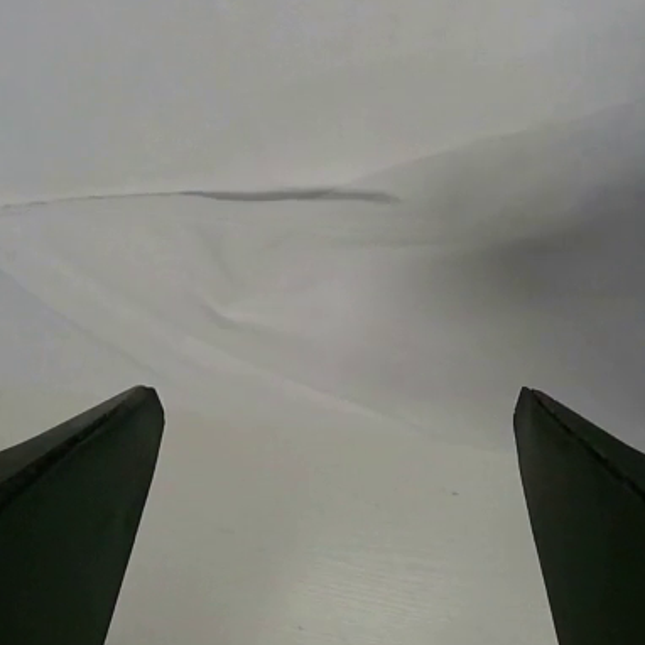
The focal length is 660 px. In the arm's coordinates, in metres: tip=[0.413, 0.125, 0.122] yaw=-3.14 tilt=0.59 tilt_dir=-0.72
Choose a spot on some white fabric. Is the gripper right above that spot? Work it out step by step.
White fabric: pixel (260, 140)
Spot straight below the gripper: (485, 246)
Gap right in the image ≈ -0.092 m
Gap up in the image ≈ 0.026 m
Image right, in the arm's axes = (cos(yaw), sin(yaw)) = (cos(-3.14), sin(-3.14)) = (-1.000, -0.002)
Image up, in the arm's axes = (-sin(yaw), cos(yaw)) = (0.002, -1.000)
Move = gap right × image right + gap up × image up = -0.092 × (-1.000, -0.002) + 0.026 × (0.002, -1.000) = (0.092, -0.026) m
Goal = tip + move = (0.413, 0.125) + (0.092, -0.026) = (0.505, 0.099) m
Length of the move = √(0.092² + (-0.026)²) = 0.096 m
Lined up (within 0.02 m)? 0.096 ≥ 0.02, so no
